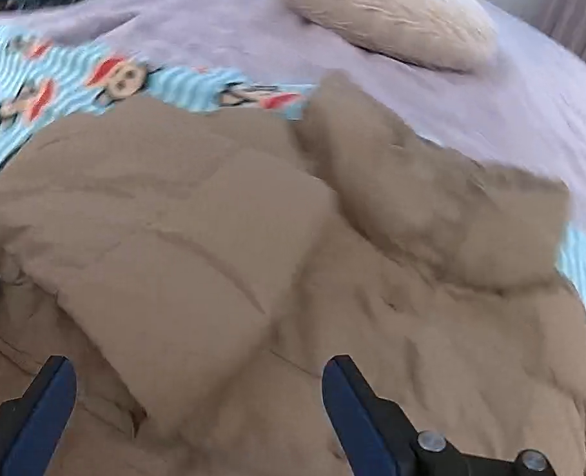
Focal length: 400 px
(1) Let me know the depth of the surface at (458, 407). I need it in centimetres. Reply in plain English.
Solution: I'd say 22.2cm.
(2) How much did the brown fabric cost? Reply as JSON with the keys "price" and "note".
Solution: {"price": null, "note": "The price can't be told from the photo."}
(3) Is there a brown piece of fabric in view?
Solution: Yes, brown fabric fills much of the view.
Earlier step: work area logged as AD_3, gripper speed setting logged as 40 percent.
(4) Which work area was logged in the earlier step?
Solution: The work area was logged as AD_3.
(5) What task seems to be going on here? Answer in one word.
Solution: Folding
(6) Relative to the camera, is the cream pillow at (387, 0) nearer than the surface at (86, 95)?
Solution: No
